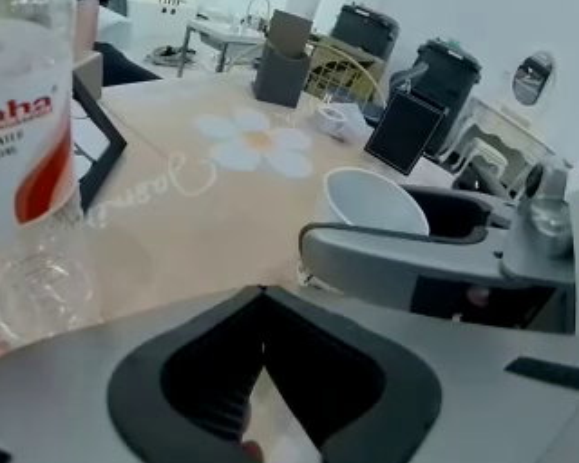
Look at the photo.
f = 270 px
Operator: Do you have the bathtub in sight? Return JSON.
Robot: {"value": false}
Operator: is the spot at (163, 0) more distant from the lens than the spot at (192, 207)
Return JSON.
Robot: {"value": true}
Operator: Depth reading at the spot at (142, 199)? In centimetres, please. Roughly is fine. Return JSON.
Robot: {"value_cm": 21}
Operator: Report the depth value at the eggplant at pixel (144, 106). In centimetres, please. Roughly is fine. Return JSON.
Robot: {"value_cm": null}
